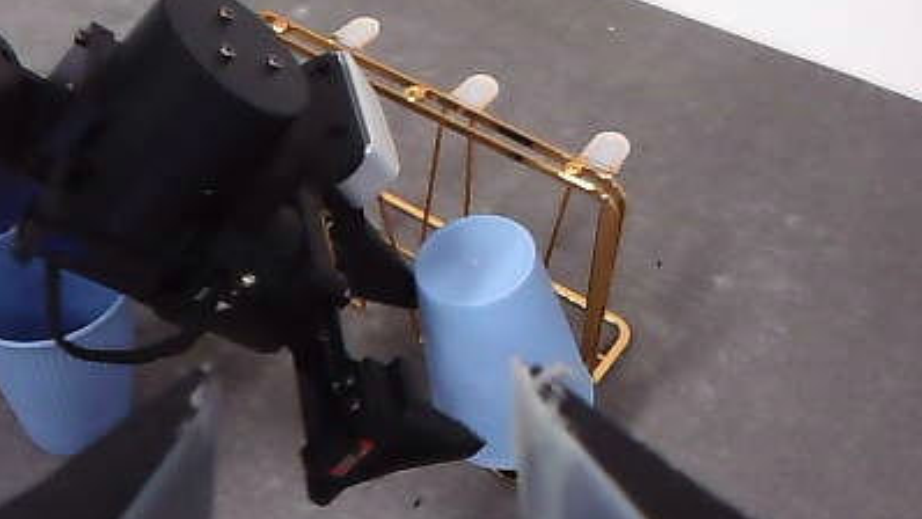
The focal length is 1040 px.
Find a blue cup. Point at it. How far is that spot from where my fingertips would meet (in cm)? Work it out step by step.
Where the fingertips would meet: pixel (383, 392), depth ~ 13.4 cm
Blue cup: pixel (487, 297), depth ~ 37.7 cm
Forward = object depth - fingertip depth = 37.7 - 13.4 = 24.3 cm
Right of the fingertips ~ 3.7 cm
Down from the fingertips ~ 1.3 cm
Distance = sqrt(forward**2 + right**2 + down**2) = sqrt(24.3**2 + 3.7**2 + 1.3**2) = 24.6 cm
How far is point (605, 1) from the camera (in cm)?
89.5
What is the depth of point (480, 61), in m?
0.82
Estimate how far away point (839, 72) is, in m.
0.83
